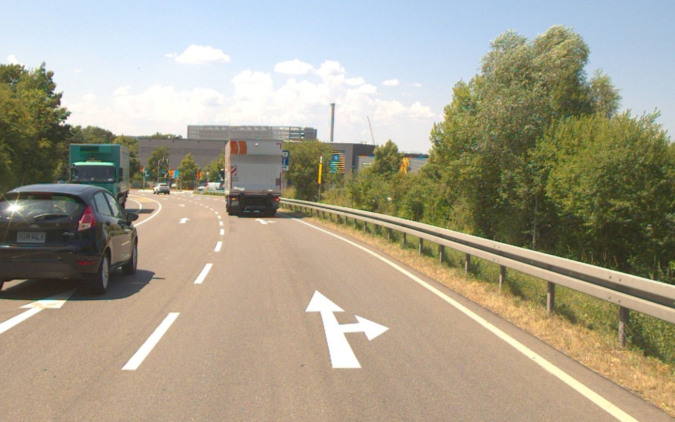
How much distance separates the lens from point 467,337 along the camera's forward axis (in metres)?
8.25

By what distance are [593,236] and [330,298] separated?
24.7m

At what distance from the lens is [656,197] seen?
2744 cm

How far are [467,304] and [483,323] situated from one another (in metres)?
1.43

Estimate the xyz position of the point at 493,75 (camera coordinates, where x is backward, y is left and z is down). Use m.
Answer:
(-39.04, -7.79, -6.46)

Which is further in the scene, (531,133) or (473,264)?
(531,133)

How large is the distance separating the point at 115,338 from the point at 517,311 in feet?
16.2

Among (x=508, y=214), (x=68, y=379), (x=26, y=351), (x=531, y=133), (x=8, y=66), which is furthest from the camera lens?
(x=8, y=66)

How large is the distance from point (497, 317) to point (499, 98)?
28.6 meters

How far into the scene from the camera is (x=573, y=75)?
37.4 meters

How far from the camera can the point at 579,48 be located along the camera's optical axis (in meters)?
38.7

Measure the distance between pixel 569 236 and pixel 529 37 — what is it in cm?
1050

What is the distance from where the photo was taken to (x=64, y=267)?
30.7 feet

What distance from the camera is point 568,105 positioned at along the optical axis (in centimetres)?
3771

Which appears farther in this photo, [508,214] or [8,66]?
[8,66]

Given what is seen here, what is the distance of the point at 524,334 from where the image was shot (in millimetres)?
8504

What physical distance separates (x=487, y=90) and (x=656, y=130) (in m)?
8.83

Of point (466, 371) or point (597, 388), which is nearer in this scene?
point (597, 388)

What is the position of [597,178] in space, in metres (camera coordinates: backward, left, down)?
(-29.50, -9.72, -1.19)

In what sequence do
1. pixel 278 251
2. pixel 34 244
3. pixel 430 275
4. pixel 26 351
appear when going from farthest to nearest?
pixel 278 251 → pixel 430 275 → pixel 34 244 → pixel 26 351

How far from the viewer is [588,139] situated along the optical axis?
32925 millimetres

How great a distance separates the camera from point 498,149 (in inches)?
1517

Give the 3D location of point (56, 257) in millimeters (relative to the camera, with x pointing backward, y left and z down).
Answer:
(-9319, 3368, 535)
